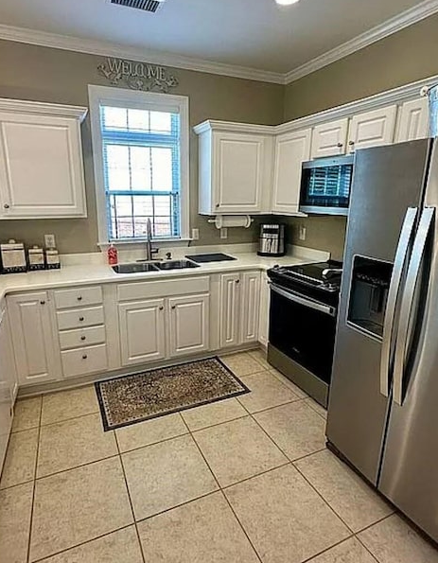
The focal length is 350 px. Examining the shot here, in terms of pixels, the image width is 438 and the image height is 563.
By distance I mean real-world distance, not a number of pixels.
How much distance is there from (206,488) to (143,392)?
3.53 feet

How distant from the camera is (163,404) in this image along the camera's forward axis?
2.64 metres

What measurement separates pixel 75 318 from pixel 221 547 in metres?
1.81

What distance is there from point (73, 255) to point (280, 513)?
2.54 m

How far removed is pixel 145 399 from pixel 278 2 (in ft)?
9.61

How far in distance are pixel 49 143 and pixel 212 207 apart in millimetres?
1465

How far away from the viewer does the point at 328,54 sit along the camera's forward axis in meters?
3.13

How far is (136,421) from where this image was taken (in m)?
2.44

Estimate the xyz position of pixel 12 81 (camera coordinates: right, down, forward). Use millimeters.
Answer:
(-1626, -1566, 2698)

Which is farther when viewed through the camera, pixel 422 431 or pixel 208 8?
pixel 208 8

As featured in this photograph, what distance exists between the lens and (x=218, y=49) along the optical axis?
305 cm

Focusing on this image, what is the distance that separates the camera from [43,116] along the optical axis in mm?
2575

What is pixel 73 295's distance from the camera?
2.62 metres

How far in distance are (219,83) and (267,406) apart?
9.87 ft

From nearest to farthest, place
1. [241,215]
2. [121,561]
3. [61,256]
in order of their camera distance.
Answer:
[121,561] < [61,256] < [241,215]

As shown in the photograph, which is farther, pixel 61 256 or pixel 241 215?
pixel 241 215

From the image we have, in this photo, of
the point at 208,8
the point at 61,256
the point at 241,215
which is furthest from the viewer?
the point at 241,215

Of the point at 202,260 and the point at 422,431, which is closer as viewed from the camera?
the point at 422,431

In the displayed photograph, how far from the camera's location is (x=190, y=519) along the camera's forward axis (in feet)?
5.63

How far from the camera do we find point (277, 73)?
11.9 ft

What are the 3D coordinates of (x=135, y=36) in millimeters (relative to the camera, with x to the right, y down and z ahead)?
(-662, -1926, 2754)

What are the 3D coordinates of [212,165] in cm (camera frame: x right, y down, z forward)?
(-7, -107, 326)

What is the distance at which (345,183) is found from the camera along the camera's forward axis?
2543 millimetres
